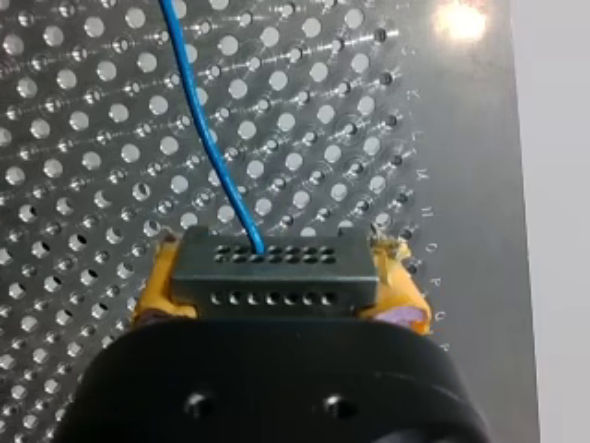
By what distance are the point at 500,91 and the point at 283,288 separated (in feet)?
0.780

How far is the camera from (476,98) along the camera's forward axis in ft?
0.992

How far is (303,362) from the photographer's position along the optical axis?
79 mm

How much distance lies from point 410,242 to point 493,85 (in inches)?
3.75

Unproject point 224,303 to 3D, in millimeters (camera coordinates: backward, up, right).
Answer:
(-111, -17, -14)

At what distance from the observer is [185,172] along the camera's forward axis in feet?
0.986

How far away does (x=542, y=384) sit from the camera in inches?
14.41

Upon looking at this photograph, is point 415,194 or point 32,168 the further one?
point 415,194

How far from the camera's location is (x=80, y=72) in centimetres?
27.5

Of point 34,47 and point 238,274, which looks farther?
point 34,47

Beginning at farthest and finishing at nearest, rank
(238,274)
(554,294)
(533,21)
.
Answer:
(554,294), (533,21), (238,274)

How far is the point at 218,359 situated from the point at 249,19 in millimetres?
243

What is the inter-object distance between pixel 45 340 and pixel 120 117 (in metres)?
0.133

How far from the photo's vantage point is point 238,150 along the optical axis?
306 mm

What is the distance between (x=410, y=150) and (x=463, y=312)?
0.348ft

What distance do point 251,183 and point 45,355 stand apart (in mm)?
154

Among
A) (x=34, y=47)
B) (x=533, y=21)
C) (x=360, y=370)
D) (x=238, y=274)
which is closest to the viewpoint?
(x=360, y=370)

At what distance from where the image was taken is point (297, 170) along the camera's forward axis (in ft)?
1.017

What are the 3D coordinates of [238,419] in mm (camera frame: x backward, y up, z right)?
(-70, -25, -7)

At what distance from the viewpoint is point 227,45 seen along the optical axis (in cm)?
28.8

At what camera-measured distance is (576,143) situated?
1.065 ft

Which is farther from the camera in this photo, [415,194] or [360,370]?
[415,194]

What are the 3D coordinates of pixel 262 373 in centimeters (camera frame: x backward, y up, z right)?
(-7.7, -2.1, -0.5)
